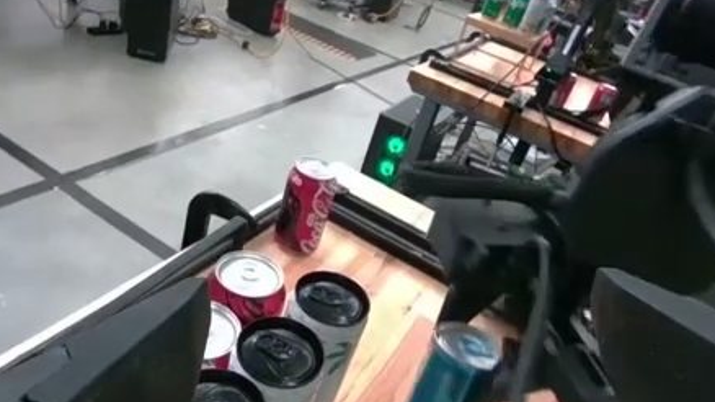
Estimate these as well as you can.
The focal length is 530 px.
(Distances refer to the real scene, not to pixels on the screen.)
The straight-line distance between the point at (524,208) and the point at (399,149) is 2133mm.
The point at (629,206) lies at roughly 206mm from the camera.
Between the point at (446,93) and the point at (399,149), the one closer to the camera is the point at (446,93).
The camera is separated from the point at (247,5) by 4564mm.
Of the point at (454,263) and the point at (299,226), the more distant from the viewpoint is the point at (299,226).
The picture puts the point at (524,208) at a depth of 283mm.
